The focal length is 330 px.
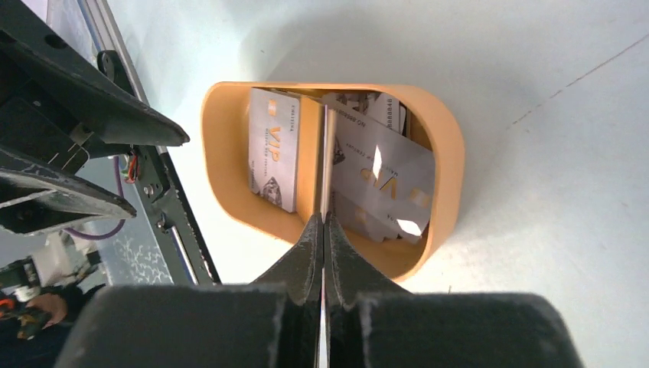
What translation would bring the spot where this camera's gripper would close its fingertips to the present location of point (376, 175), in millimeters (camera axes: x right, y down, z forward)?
(31, -22, 47)

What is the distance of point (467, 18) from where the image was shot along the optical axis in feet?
0.512

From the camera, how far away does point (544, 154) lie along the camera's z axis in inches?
5.87

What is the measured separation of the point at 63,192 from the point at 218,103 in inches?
4.81

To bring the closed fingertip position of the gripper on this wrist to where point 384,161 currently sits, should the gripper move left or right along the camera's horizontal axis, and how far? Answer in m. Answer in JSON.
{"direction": "right", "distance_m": 0.034}

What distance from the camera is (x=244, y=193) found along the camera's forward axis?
0.916 feet

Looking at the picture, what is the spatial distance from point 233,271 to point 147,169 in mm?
186

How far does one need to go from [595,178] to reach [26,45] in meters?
0.274

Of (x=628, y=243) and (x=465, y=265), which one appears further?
(x=465, y=265)

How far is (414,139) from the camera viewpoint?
0.598 feet

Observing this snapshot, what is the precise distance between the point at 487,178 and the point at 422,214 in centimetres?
3.8

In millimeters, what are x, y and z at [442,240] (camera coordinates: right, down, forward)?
(60, 29, 171)

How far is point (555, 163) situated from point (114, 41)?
50.7cm

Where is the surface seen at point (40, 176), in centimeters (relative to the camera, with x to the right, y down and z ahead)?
(-12.8, -0.3, 14.6)

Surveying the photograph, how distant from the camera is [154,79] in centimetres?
37.9

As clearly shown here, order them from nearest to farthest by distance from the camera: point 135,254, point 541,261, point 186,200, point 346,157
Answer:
point 541,261 → point 346,157 → point 186,200 → point 135,254

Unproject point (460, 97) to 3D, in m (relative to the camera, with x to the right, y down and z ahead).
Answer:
(0.067, -0.044, 0.167)

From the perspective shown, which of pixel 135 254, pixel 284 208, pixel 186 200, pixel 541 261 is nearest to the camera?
pixel 541 261

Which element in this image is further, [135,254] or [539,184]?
[135,254]

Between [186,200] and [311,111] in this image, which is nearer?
[311,111]

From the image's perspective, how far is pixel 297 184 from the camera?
24.3 centimetres

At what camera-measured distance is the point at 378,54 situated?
19.1 cm

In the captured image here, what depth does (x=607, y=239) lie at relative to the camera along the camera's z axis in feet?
0.463

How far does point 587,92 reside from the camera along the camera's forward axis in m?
0.134

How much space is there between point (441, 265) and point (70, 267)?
1.085 metres

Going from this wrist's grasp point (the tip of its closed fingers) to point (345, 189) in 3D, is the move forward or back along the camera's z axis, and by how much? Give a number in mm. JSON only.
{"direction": "forward", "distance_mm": 64}

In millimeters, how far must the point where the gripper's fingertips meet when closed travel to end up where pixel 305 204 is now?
94
